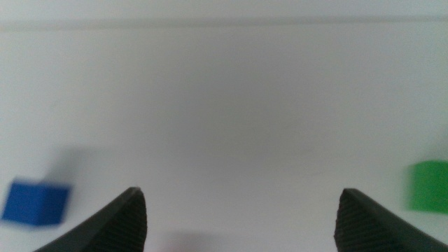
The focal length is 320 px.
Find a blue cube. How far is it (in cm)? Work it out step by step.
Pixel: (36, 201)
Endpoints: (31, 225), (40, 182)
Size in pixels = √((40 − 31)² + (225 − 182)²) = 44 px
Real size ≈ 5.0 cm
Distance = focal length × real size / size in pixels = 320 × 5.0 / 44 = 36.4 cm
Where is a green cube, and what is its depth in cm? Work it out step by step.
Pixel: (430, 171)
Endpoints: (429, 161), (429, 211)
Size in pixels = 211 − 161 = 50 px
Real size ≈ 5.4 cm
Distance = focal length × real size / size in pixels = 320 × 5.4 / 50 = 34.6 cm
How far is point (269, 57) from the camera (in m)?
0.425
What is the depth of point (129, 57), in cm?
46.0
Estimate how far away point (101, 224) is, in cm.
8.7
